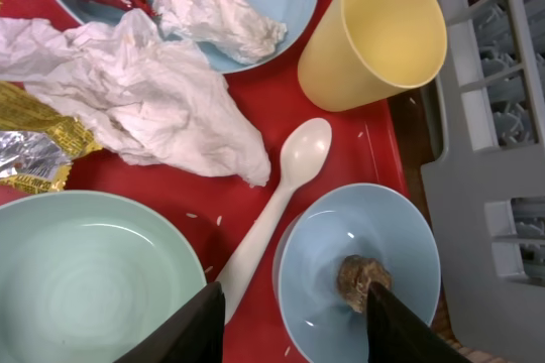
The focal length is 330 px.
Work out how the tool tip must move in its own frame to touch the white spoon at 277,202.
0.014 m left, 0.038 m down and 0.124 m forward
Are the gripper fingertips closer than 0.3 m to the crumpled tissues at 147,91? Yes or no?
Yes
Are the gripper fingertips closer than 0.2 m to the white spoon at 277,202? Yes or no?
Yes
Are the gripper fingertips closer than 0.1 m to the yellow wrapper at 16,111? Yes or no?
No
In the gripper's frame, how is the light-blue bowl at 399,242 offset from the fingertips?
0.075 m right, 0.075 m down and 0.128 m forward
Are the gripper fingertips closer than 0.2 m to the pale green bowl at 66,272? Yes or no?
Yes
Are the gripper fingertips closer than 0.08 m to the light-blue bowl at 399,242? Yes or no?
No
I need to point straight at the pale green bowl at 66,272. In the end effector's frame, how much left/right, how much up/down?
0.127 m left and 0.051 m down
